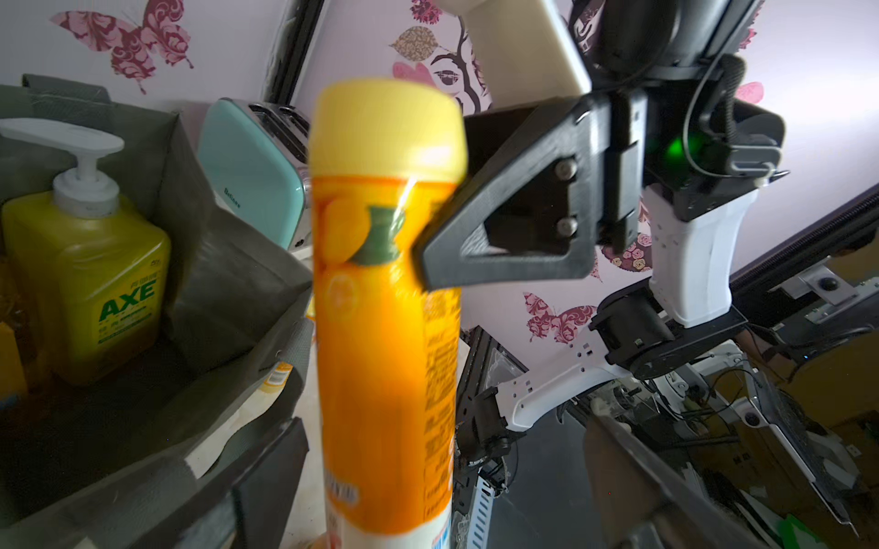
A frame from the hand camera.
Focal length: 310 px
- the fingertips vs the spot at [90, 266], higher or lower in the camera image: lower
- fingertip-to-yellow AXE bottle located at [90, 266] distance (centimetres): 34.3
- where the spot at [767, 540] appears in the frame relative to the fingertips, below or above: below
